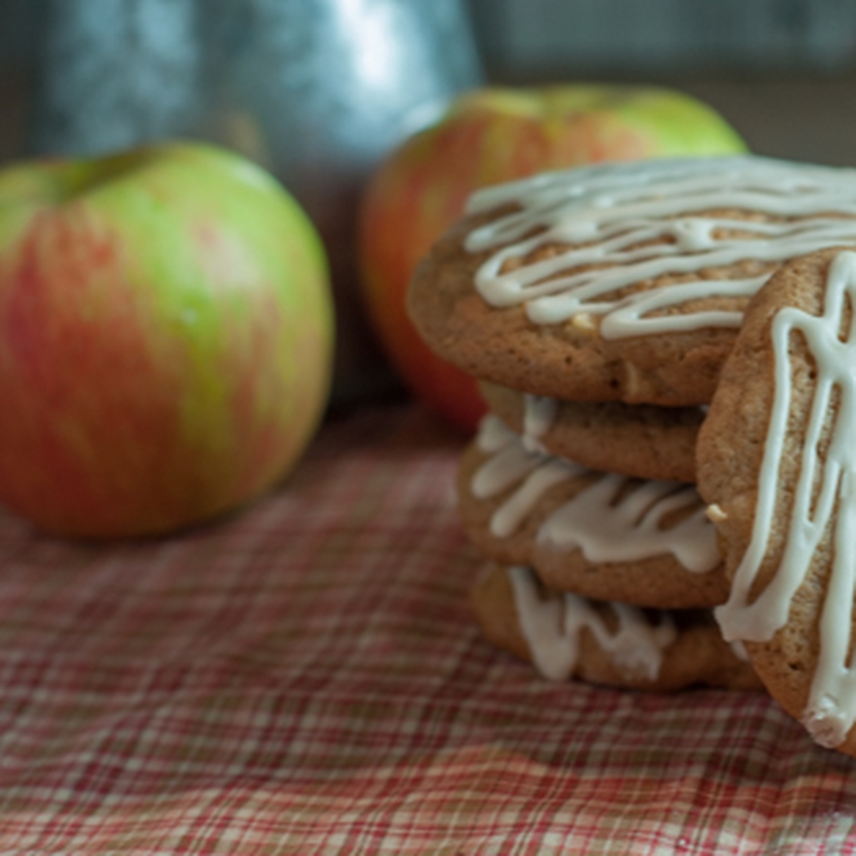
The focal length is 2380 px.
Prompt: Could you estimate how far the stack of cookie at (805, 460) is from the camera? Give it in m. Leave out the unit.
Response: 0.313

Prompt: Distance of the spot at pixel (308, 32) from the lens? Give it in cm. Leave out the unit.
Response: 46.4

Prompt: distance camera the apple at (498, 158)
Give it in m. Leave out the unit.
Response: 0.441

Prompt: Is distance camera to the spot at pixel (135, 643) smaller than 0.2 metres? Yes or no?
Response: No.

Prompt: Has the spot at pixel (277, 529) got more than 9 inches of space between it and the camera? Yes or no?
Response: Yes.

